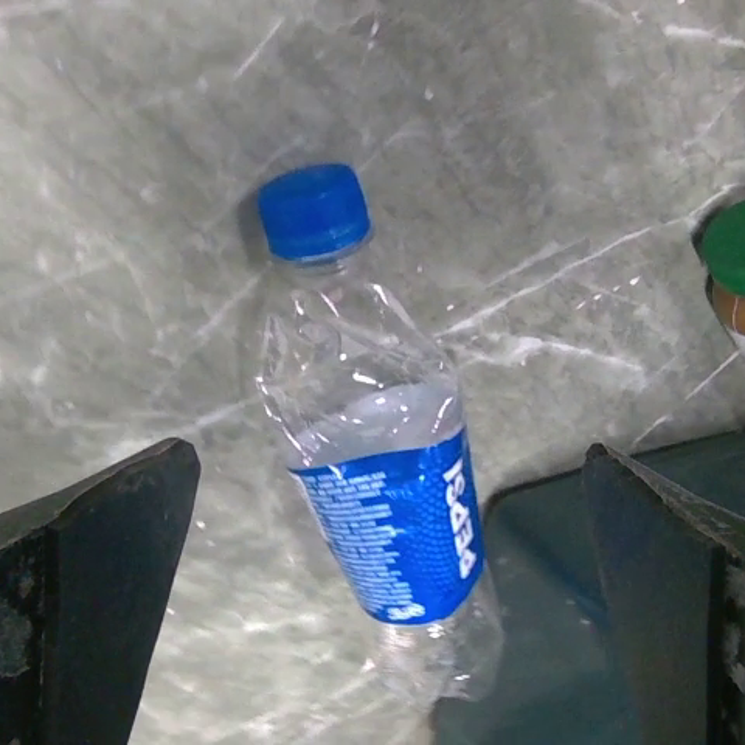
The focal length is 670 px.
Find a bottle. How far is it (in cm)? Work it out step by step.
Pixel: (359, 387)
Opposite edges: (285, 465), (463, 410)
Span in the image = sqrt((463 - 285)^2 + (465 - 410)^2) = 186 px
Physical span ≈ 6.5 cm
Distance from the camera = focal length * physical span / span in the image = 670 * 6.5 / 186 = 23.4 cm
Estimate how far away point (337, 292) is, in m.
0.229
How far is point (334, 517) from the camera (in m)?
0.238
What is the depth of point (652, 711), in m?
0.105
